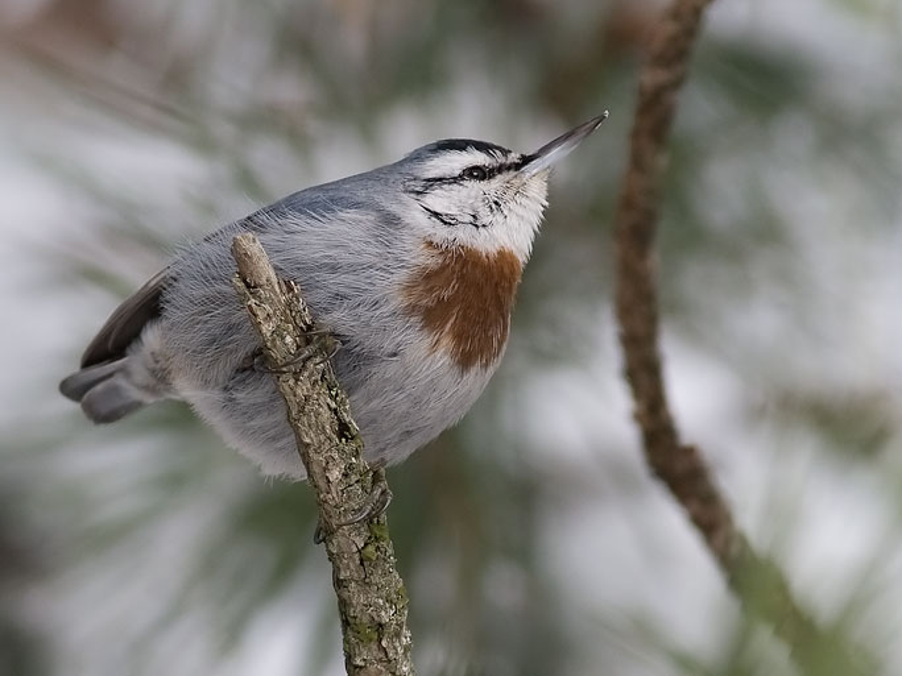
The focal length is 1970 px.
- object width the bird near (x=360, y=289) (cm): 5.1
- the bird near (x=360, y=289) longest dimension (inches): 4.3
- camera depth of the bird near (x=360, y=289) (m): 0.342
